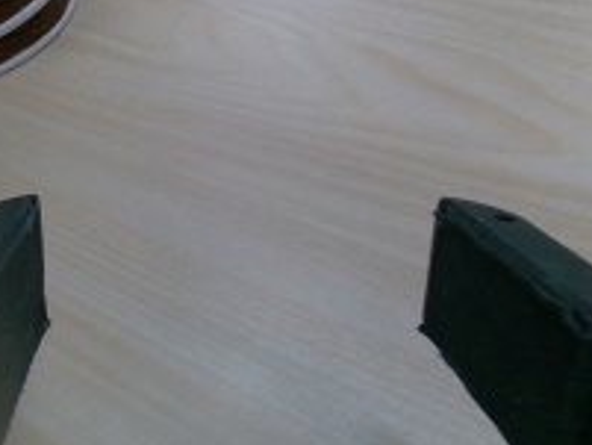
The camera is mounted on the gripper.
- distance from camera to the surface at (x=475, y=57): 20.9 cm
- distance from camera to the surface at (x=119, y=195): 18.2 cm
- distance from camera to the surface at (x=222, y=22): 22.5 cm
